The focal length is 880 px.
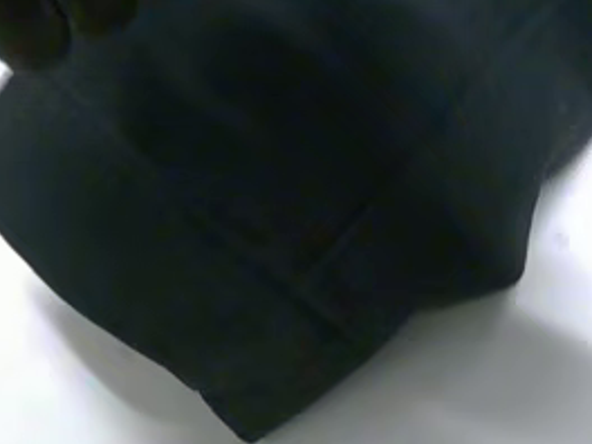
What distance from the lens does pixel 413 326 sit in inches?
8.12

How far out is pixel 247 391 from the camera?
198 mm

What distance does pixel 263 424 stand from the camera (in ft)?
0.654

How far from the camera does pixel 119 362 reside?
0.236 meters

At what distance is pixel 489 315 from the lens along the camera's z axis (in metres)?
0.201
